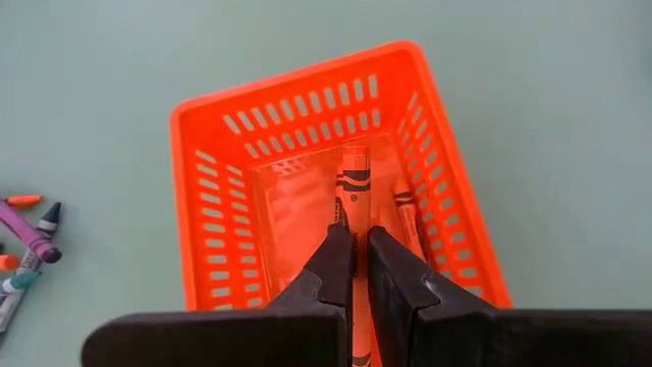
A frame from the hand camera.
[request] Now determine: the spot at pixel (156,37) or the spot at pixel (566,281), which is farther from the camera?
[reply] The spot at pixel (156,37).
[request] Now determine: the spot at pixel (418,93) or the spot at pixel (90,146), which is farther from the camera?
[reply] The spot at pixel (90,146).
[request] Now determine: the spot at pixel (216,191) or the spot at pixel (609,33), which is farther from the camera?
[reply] The spot at pixel (609,33).
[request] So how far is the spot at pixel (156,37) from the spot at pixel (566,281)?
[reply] 29.7 centimetres.
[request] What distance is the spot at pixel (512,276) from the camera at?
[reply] 16.2 centimetres.
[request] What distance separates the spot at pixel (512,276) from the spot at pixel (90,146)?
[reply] 26.9 centimetres.
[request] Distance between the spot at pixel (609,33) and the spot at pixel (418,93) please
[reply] 14.0 centimetres.
